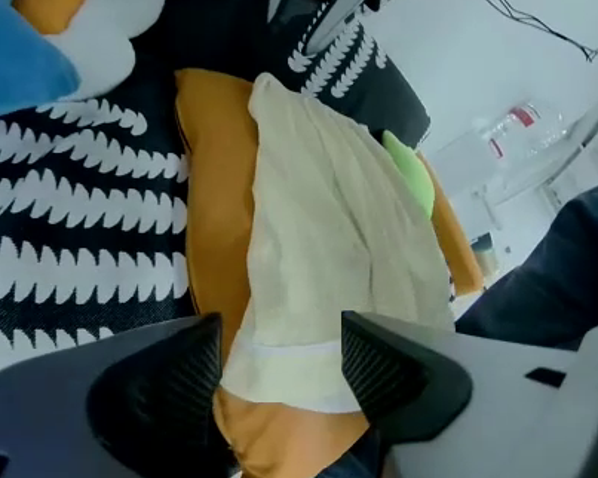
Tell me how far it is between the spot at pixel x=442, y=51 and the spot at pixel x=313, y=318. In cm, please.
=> The real-world distance between the spot at pixel x=442, y=51 and the spot at pixel x=313, y=318 is approximately 82.1cm.
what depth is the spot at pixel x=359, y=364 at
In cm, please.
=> The spot at pixel x=359, y=364 sits 10.2cm from the camera.
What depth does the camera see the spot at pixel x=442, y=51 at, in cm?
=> Relative to the camera, the spot at pixel x=442, y=51 sits at a depth of 47.9cm.
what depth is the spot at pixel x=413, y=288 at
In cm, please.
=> The estimated depth of the spot at pixel x=413, y=288 from the camera is 23.0cm.
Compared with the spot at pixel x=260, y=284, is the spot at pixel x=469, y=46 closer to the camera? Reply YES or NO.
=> NO
